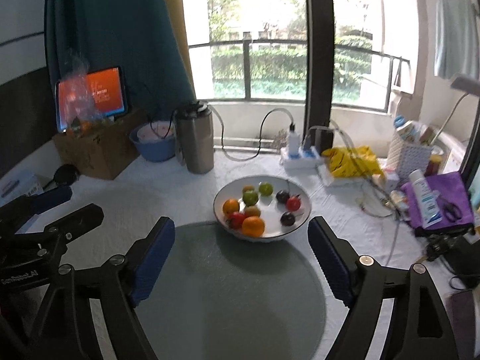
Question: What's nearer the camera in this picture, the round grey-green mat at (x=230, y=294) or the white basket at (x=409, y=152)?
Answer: The round grey-green mat

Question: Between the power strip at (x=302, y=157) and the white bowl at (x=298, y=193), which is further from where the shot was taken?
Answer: The power strip

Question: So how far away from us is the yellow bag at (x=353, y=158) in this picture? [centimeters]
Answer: 40.4 centimeters

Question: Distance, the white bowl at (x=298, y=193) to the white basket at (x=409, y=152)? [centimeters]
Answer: 29.2 centimeters

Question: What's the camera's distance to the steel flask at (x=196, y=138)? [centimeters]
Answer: 45.7 centimeters

